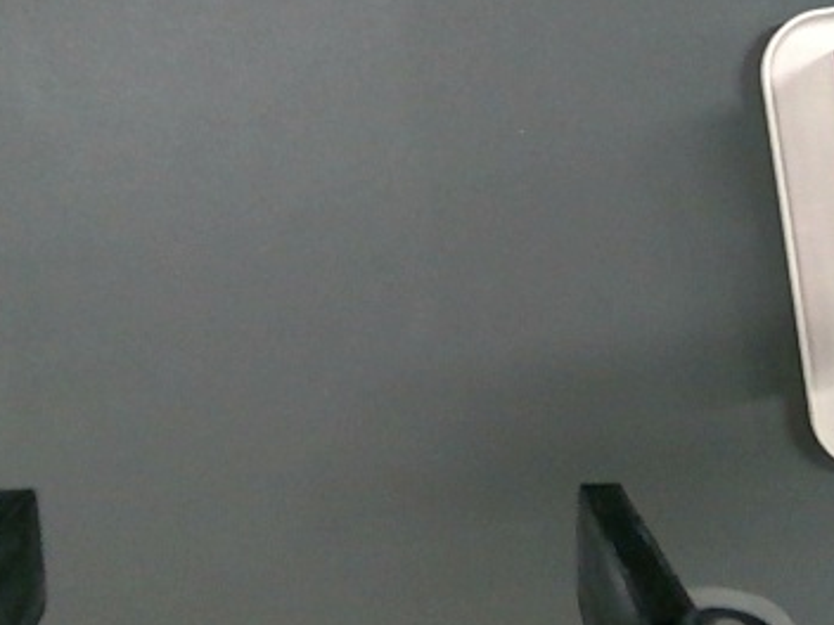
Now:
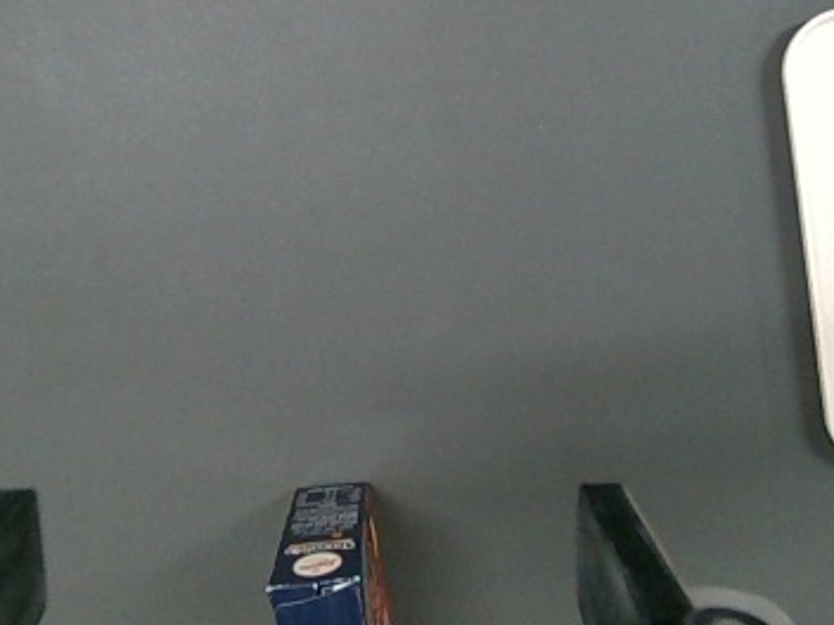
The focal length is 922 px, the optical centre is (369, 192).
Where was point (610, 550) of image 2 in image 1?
on the gripper
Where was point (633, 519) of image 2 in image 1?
on the gripper
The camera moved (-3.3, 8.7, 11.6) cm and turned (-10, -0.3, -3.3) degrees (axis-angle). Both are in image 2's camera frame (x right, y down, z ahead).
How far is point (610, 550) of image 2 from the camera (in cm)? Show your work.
Match in image 1: it moves with the camera, so can't triangulate
Depth ≈ 12.4 cm
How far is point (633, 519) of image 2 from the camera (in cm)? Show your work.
Match in image 1: it moves with the camera, so can't triangulate
Depth ≈ 13.2 cm
